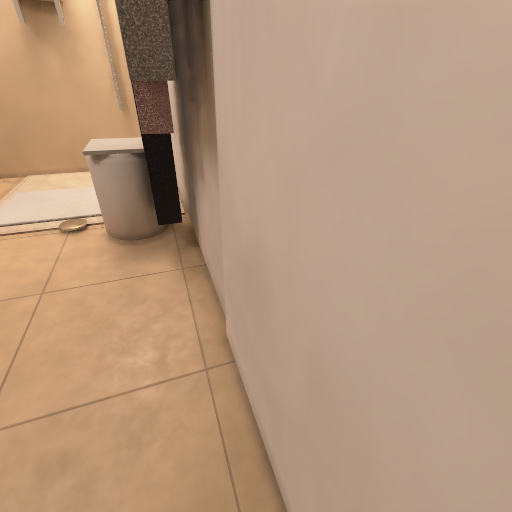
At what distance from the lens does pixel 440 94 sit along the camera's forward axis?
0.148 metres

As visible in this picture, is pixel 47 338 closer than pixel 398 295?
No

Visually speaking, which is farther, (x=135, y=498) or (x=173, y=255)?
(x=173, y=255)

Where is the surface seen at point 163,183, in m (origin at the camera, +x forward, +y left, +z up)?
(1.270, 0.431, 0.338)

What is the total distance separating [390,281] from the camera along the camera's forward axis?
20.4cm

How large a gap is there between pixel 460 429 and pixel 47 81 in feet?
10.346

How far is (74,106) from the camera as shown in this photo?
93.25 inches

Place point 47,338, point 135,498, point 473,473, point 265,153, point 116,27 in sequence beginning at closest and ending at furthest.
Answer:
point 473,473, point 265,153, point 135,498, point 47,338, point 116,27

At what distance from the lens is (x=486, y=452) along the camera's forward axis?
157mm

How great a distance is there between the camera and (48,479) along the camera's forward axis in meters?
0.646

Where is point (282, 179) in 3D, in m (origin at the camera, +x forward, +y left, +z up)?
(0.349, -0.034, 0.098)

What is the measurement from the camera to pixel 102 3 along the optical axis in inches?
82.95

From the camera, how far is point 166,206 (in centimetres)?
133.1

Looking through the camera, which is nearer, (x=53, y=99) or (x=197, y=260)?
(x=197, y=260)

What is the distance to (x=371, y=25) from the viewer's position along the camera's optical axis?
0.182 meters

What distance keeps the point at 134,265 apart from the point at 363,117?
4.525ft

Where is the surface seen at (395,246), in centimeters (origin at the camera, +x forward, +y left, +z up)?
(19.4, -9.9, 0.7)

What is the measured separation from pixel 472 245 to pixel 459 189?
0.031 meters

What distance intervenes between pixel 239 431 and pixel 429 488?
0.647m

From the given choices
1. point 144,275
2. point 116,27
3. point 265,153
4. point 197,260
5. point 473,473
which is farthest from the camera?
point 116,27

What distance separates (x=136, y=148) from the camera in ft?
4.510

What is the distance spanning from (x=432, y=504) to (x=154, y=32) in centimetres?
82.8
